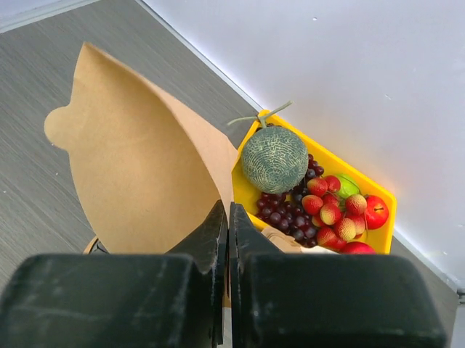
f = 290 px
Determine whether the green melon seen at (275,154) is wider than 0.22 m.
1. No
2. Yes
1. No
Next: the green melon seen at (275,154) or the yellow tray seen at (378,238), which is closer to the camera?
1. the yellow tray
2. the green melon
2. the green melon
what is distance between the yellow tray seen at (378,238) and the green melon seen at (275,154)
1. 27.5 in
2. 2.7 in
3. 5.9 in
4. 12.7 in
4. 12.7 in
